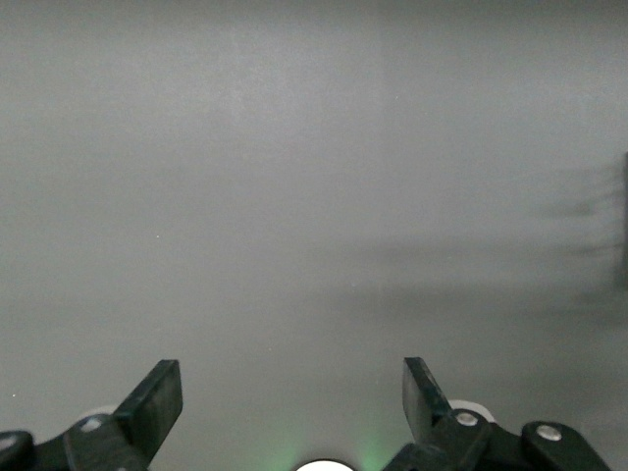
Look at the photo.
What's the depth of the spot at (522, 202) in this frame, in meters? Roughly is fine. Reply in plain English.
From the viewpoint of this photo, the spot at (522, 202) is 0.57 meters away.
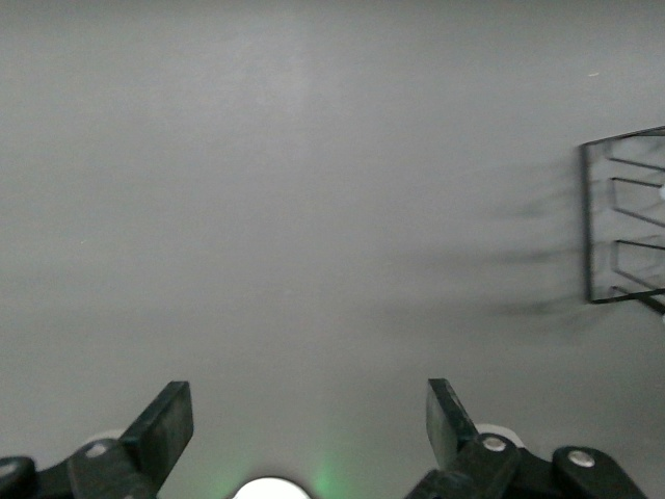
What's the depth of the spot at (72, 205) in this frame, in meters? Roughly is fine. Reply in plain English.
From the viewpoint of this photo, the spot at (72, 205) is 0.60 meters away.
